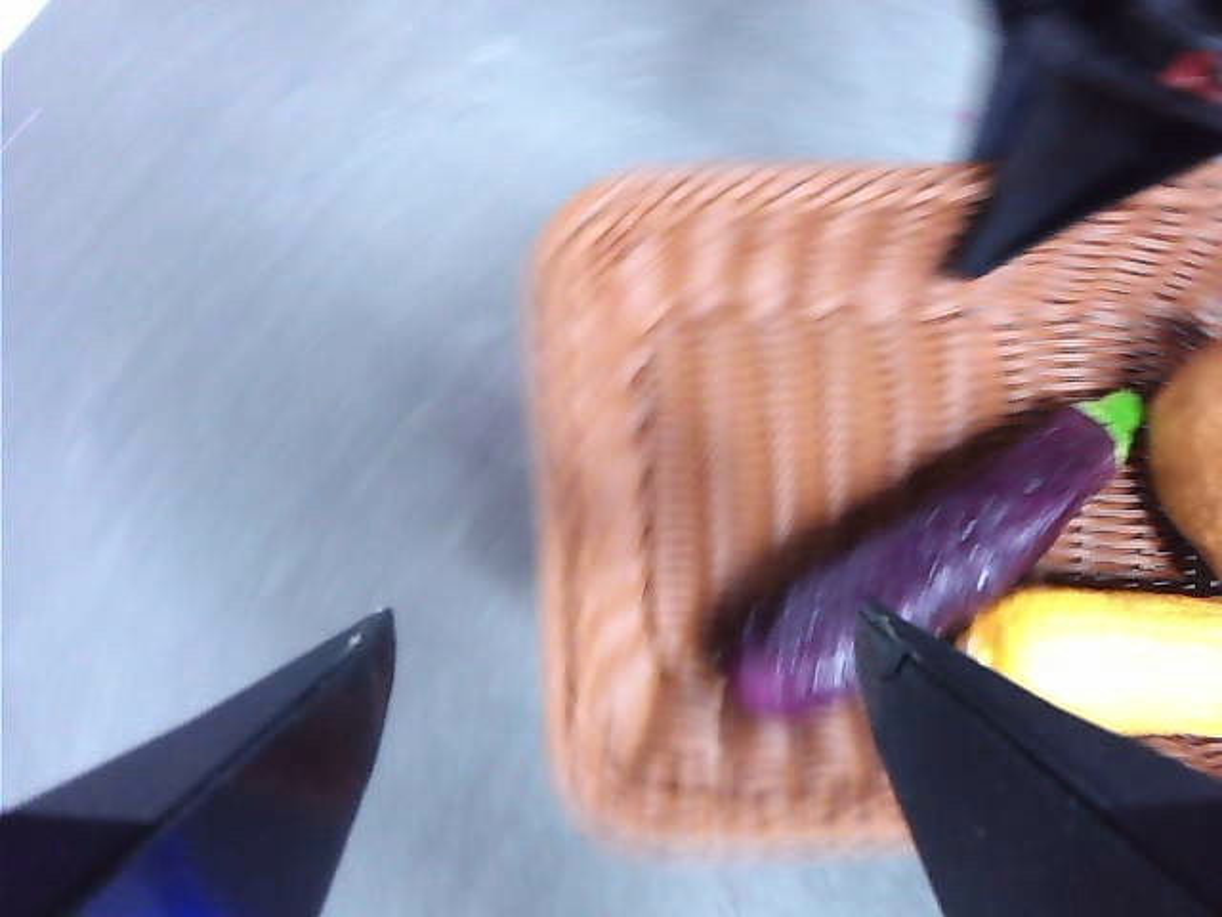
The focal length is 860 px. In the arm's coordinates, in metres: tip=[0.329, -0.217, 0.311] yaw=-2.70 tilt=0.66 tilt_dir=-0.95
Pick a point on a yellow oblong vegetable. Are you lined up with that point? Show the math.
Yellow oblong vegetable: at (1127, 660)
Spot straight below the gripper: (718, 692)
Offset right in the image ≈ 0.138 m
Offset up in the image ≈ 0.006 m
Image right, in the arm's axes = (cos(yaw), sin(yaw)) = (cos(-2.70), sin(-2.70)) = (-0.904, -0.427)
Image up, in the arm's axes = (-sin(yaw), cos(yaw)) = (0.427, -0.904)
Move = offset right × image right + offset up × image up = 0.138 × (-0.904, -0.427) + 0.006 × (0.427, -0.904) = (-0.122, -0.064) m
Goal = tip + move = (0.329, -0.217) + (-0.122, -0.064) = (0.207, -0.281) m
Length of the move = √((-0.122)² + (-0.064)²) = 0.138 m
Lined up (within 0.02 m)? 0.138 ≥ 0.02, so no
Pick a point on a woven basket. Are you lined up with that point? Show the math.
Woven basket: at (753, 449)
Spot straight below the gripper: (718, 692)
Offset right in the image ≈ 0.022 m
Offset up in the image ≈ 0.081 m
Image right, in the arm's axes = (cos(yaw), sin(yaw)) = (cos(-2.70), sin(-2.70)) = (-0.904, -0.427)
Image up, in the arm's axes = (-sin(yaw), cos(yaw)) = (0.427, -0.904)
Move = offset right × image right + offset up × image up = 0.022 × (-0.904, -0.427) + 0.081 × (0.427, -0.904) = (0.015, -0.083) m
Goal = tip + move = (0.329, -0.217) + (0.015, -0.083) = (0.344, -0.300) m
Length of the move = √(0.015² + (-0.083)²) = 0.084 m
Lined up (within 0.02 m)? 0.084 ≥ 0.02, so no
